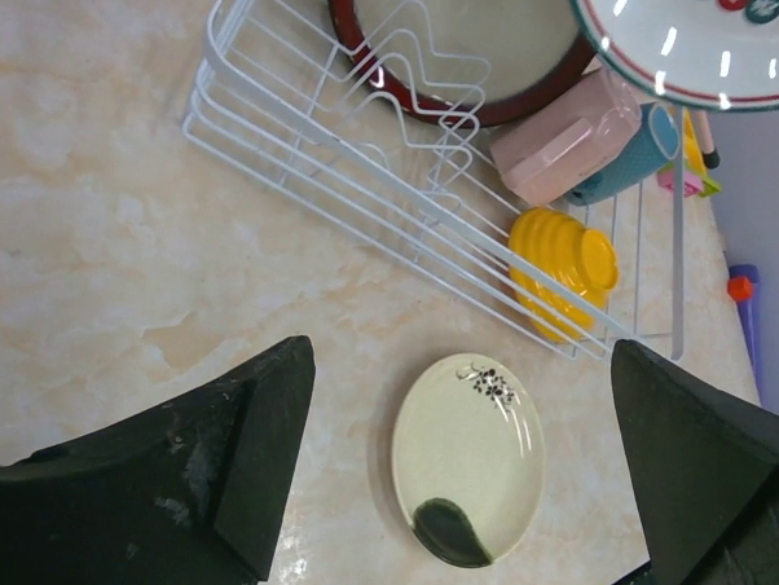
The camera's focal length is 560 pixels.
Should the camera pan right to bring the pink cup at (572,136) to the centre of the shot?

Yes.

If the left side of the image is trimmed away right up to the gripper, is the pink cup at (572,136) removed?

No.

